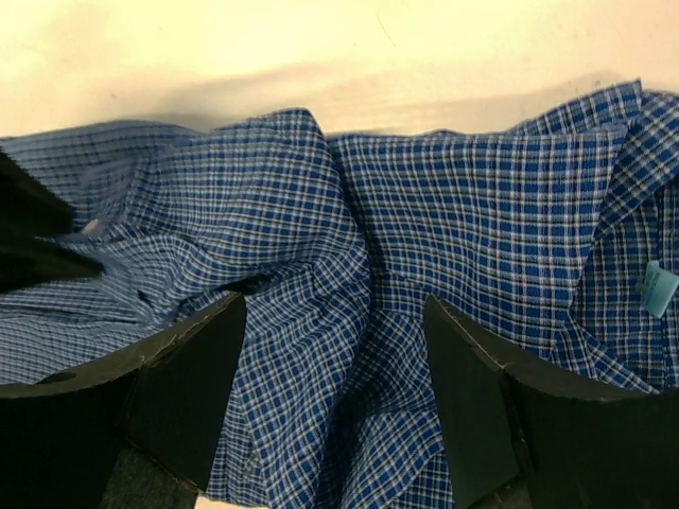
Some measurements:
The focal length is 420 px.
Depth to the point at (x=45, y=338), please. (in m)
0.352 metres
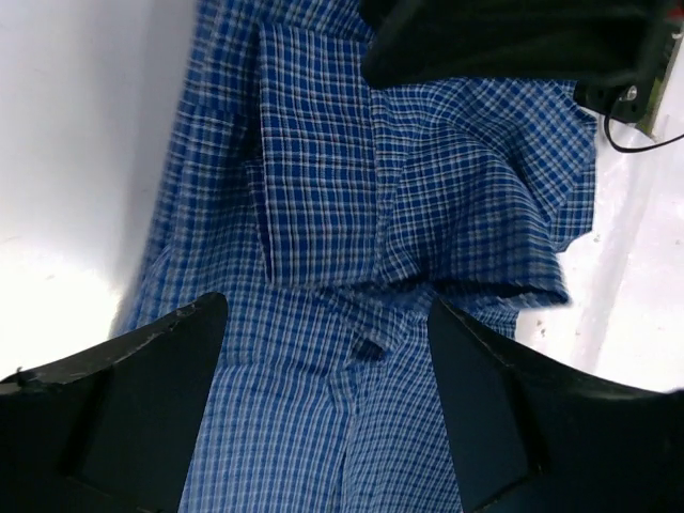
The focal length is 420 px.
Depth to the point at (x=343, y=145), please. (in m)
0.175 metres
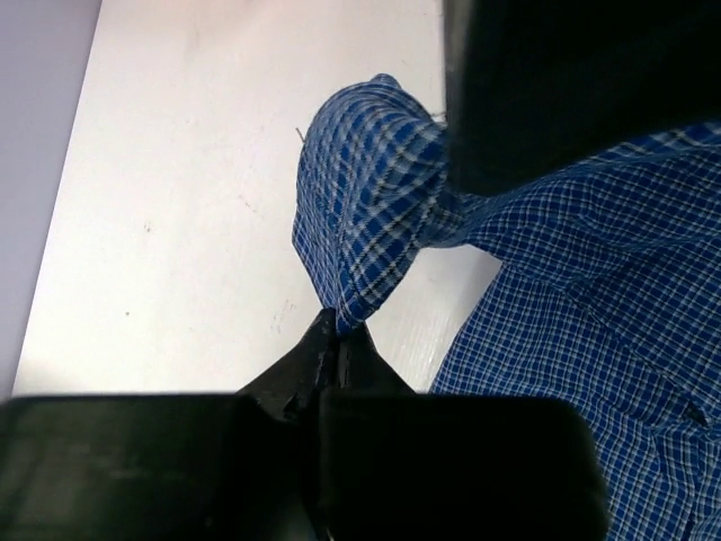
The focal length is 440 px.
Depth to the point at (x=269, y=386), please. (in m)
0.085 metres
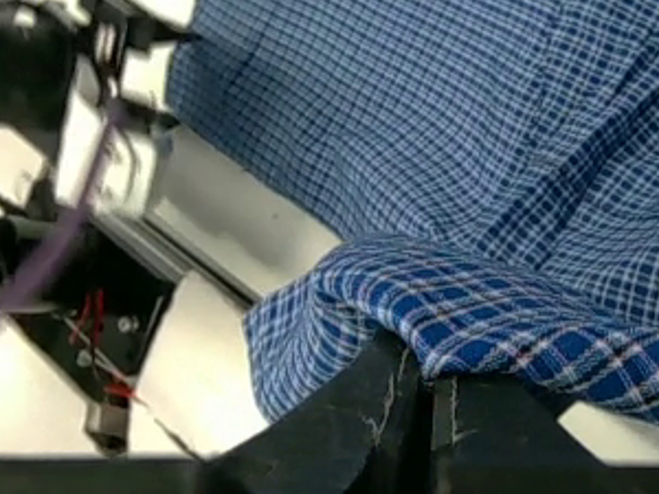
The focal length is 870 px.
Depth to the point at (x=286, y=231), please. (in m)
0.517 metres
